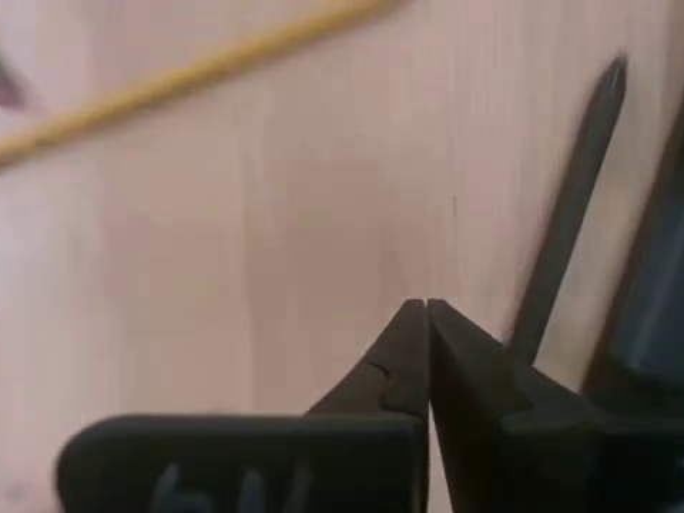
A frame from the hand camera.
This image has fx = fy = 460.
Q: Range to the spot at pixel 479,190?
1. 7.3 cm 2. 32.1 cm 3. 15.4 cm
A: 3
Q: How far does the camera sit from the spot at pixel 519,200?
1. 22.4 cm 2. 15.3 cm 3. 32.8 cm
A: 2
Q: Measure how far the spot at pixel 81,345 and the spot at pixel 126,37 are from each other.
1. 4.2 cm 2. 6.6 cm 3. 16.6 cm 4. 10.5 cm
A: 4
Q: Nearer to camera: the spot at pixel 671,26, or the spot at pixel 81,345?
1. the spot at pixel 81,345 2. the spot at pixel 671,26
A: 2
